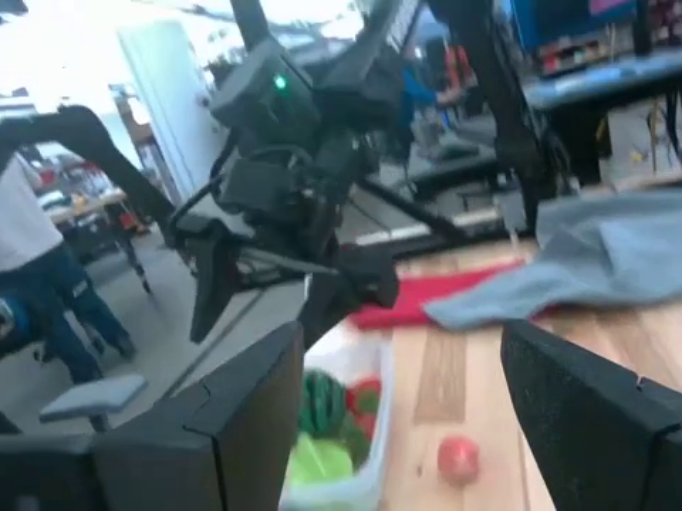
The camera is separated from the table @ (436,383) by 43.8 centimeters.
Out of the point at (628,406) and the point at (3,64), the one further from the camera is the point at (3,64).
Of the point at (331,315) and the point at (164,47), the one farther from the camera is the point at (164,47).
